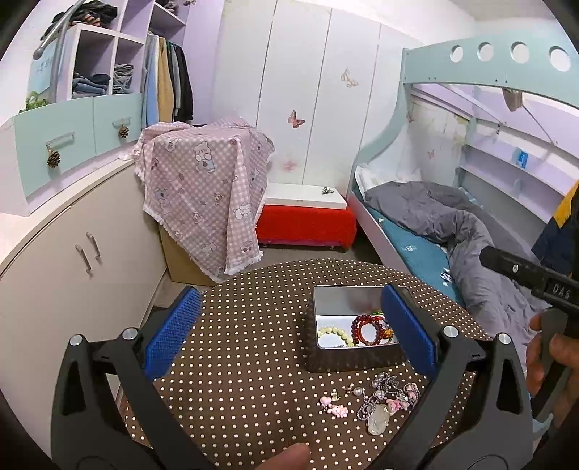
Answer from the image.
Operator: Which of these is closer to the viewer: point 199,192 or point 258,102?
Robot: Point 199,192 is closest.
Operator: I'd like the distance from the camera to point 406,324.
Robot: Maybe 7.7 cm.
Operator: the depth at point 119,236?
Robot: 67.9 cm from the camera.
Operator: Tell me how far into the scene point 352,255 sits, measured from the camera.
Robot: Looks like 161.8 cm.
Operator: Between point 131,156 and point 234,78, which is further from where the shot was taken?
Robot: Probably point 234,78.
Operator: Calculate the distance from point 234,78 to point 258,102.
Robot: The distance is about 24.8 cm.
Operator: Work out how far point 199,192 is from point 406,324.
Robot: That's roughly 95.2 cm.
